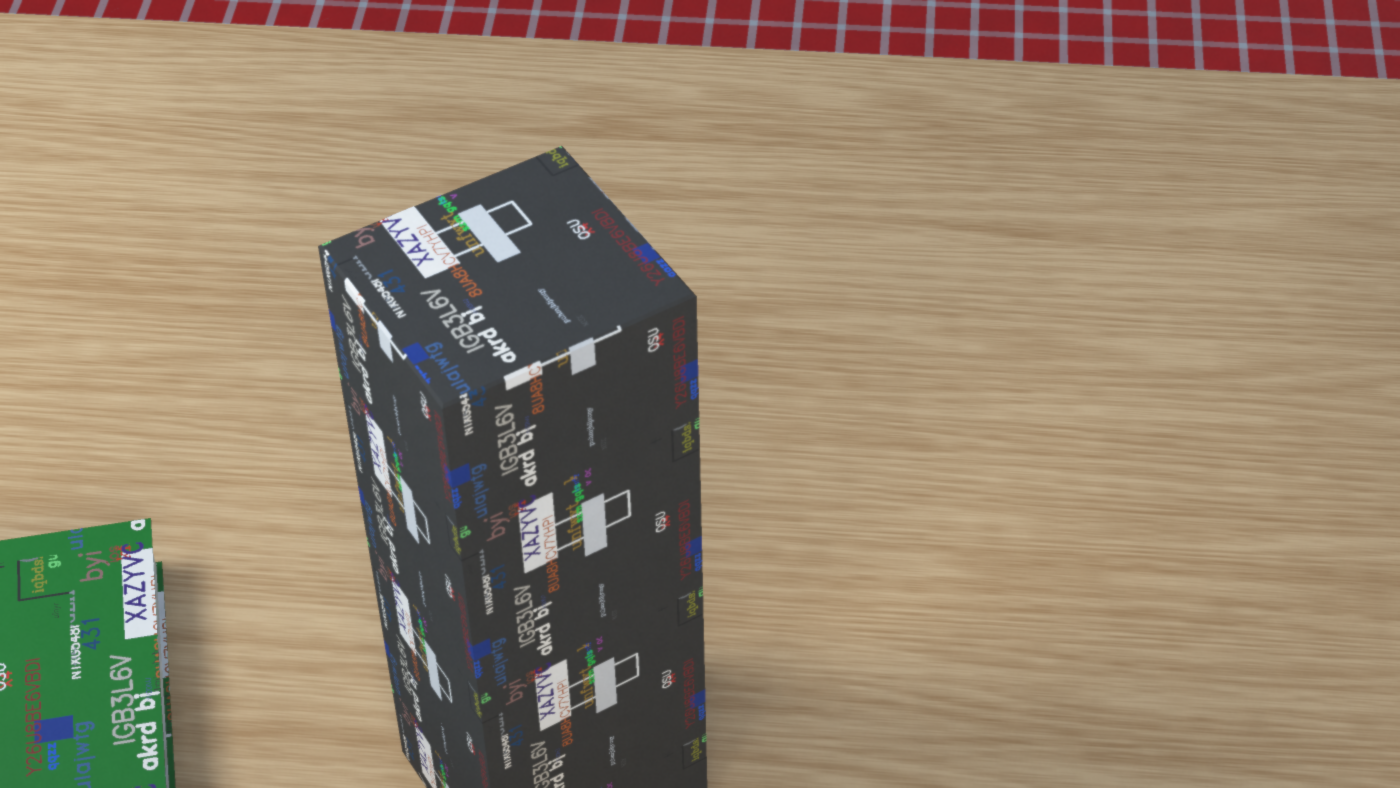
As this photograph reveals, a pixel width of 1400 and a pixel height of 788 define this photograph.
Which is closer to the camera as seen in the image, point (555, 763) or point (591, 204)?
point (591, 204)

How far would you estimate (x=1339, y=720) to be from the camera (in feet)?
2.73

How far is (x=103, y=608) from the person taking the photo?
842mm

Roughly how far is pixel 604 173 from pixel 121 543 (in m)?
0.26

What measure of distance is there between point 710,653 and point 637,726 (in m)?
0.09

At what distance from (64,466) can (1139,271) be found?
404mm

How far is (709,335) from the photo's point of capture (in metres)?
0.96

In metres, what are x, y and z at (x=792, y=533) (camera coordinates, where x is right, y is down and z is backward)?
(0.032, 0.048, -0.891)

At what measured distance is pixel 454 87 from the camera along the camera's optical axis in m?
1.06

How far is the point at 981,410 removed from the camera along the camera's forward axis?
36.61 inches

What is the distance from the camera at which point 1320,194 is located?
1.01 meters

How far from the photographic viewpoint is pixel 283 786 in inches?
32.34

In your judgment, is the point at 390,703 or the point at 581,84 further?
the point at 581,84

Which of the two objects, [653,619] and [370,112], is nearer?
[653,619]

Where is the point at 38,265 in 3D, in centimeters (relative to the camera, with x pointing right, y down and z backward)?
(-25.4, -4.9, -98.9)

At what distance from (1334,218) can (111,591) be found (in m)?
0.48

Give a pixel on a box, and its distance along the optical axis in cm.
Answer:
[528, 482], 66.4 cm

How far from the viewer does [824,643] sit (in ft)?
2.81
